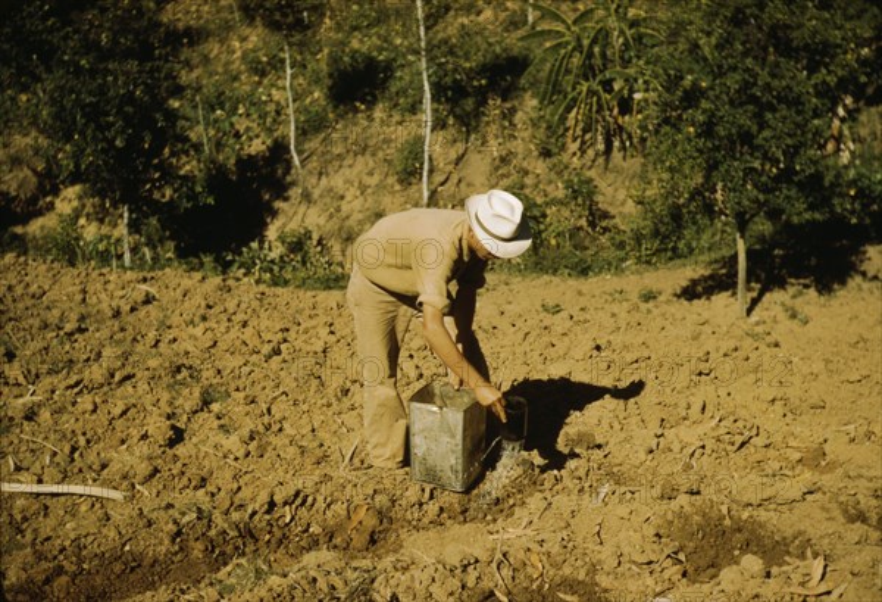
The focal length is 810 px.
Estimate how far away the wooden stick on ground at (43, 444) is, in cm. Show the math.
Edges: (19, 434), (61, 452)
True size ≈ 27.4 cm
Size in the image = √((61 - 19)² + (452 - 434)²) = 46 px
Depth = focal length × true size / size in the image = 810 × 27.4 / 46 = 482.5 cm
